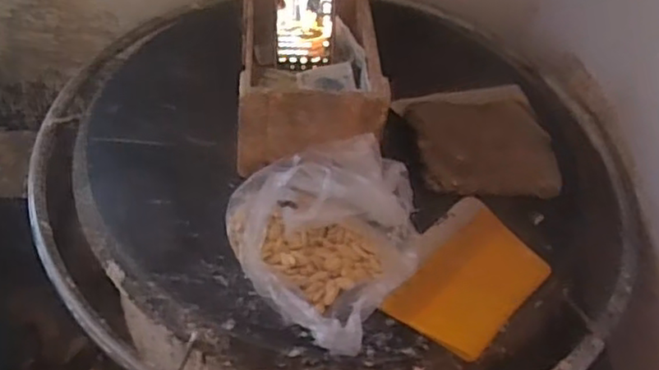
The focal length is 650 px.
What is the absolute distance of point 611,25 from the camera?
102.3 centimetres

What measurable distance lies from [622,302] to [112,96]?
0.672 m

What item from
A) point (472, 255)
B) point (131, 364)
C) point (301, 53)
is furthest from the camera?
point (301, 53)

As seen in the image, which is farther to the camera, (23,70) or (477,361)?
(23,70)

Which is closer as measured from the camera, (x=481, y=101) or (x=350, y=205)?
(x=350, y=205)

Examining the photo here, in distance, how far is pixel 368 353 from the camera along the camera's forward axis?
2.166 feet

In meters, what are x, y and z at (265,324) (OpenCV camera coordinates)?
(-0.066, 0.141, 0.668)

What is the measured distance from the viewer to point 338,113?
704 millimetres

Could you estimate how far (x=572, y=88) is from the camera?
1.075m

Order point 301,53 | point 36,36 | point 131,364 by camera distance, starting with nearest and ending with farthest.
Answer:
point 131,364 < point 301,53 < point 36,36

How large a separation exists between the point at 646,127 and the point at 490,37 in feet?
1.029

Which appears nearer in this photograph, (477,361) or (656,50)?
(477,361)

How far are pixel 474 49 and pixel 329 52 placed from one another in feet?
0.932

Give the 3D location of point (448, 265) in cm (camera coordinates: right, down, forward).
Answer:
(13.0, 8.9, 74.3)

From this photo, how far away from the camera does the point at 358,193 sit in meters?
0.689

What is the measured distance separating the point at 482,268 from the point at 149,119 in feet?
1.485

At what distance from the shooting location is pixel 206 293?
67.0 centimetres

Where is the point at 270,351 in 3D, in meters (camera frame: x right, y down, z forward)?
(-0.059, 0.164, 0.651)

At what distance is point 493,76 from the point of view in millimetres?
1023

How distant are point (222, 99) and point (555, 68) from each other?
0.592m

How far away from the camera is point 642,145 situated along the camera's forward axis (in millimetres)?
924

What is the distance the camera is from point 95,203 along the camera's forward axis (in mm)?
736

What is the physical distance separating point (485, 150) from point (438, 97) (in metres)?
0.099
